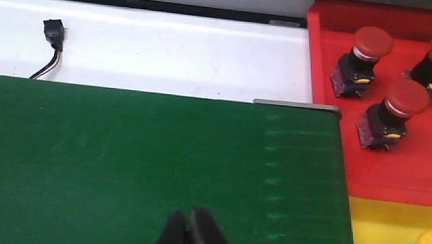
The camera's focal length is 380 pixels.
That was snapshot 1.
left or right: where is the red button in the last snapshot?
right
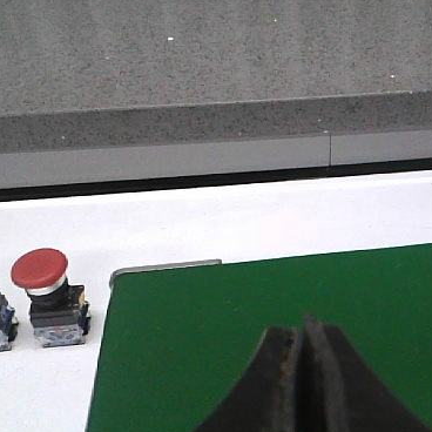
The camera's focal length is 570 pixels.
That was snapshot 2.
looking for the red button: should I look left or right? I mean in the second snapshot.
left
